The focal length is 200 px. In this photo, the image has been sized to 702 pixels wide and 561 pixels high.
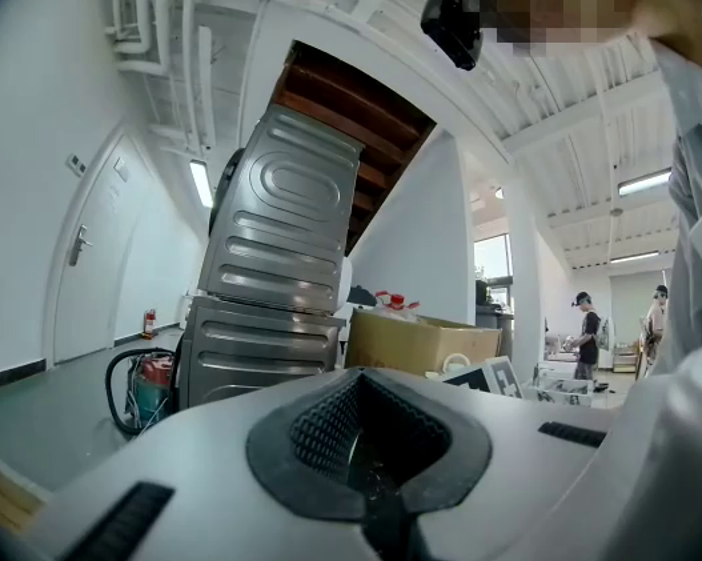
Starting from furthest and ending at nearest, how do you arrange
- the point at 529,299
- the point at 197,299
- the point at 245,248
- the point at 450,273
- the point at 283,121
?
the point at 529,299 > the point at 450,273 > the point at 283,121 > the point at 245,248 > the point at 197,299

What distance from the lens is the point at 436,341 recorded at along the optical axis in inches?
24.08

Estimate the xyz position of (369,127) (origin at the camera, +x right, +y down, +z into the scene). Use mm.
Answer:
(148, -1308, 1447)

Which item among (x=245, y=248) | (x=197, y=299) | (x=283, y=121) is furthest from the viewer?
(x=283, y=121)

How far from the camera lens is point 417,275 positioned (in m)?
1.500

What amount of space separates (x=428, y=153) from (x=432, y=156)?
0.076 metres

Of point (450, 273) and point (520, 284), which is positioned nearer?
point (450, 273)

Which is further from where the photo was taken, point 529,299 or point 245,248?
point 529,299

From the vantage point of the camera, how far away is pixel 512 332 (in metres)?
1.530

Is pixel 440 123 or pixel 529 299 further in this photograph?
pixel 529 299

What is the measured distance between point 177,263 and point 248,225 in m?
3.360

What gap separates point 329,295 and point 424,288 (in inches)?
36.07

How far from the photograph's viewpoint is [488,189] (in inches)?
93.40

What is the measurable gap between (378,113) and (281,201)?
51.14 inches

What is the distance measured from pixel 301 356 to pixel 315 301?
195 mm

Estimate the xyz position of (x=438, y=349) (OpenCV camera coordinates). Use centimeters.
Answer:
(28.4, 22.8, 60.4)

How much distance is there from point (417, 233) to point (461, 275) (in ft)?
1.851

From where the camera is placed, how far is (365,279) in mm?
2164

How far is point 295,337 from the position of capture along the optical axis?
65.6cm

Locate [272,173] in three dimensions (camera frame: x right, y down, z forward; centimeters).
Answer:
(-29.2, -38.9, 65.9)

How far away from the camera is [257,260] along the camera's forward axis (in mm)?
618

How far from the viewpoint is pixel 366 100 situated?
3.956ft

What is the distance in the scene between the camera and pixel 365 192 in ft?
6.456
